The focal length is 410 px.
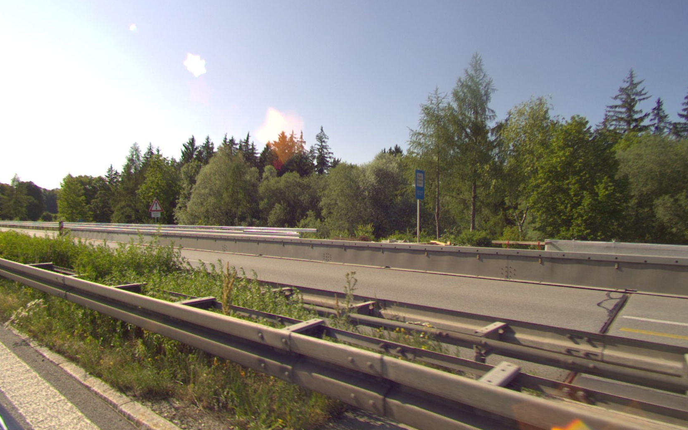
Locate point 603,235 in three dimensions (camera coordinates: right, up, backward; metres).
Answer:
(10.09, -0.77, -16.67)

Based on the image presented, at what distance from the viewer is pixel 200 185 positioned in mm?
61910

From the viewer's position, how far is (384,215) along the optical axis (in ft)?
134

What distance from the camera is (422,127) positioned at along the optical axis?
22.4 m

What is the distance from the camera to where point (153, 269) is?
12820 millimetres

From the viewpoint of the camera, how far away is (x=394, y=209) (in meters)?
41.2

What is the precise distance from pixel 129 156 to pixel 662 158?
1899 inches

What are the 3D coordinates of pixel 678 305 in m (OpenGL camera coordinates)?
(5.84, -1.53, -7.58)

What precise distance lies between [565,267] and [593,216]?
812cm

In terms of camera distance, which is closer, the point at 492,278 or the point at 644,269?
the point at 644,269

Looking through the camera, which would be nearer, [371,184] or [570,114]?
[570,114]

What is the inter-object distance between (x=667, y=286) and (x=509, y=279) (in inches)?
116

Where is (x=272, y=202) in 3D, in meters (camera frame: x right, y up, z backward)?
(-9.19, 1.48, -52.65)

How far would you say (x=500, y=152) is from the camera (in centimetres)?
2182

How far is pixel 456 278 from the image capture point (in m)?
10.8

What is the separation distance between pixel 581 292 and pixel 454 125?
15.5 metres

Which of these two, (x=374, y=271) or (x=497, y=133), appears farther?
(x=497, y=133)

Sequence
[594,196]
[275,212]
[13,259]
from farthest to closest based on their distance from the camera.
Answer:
[275,212], [594,196], [13,259]

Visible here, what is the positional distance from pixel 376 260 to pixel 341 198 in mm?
28375

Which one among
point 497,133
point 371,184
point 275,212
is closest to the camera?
point 497,133

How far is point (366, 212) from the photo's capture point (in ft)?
135

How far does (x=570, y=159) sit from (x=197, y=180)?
55.5m

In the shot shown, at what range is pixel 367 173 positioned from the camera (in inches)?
1641
